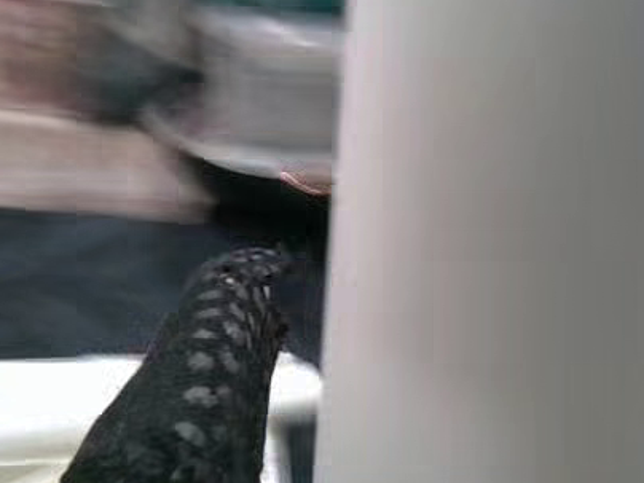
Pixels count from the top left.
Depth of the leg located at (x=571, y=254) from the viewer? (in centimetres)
3.9
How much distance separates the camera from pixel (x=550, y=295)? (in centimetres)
4.0
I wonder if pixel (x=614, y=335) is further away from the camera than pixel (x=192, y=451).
no
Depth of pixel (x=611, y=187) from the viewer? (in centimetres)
3.7
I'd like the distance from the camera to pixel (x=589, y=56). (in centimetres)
3.5
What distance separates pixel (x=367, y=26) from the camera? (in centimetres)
5.0
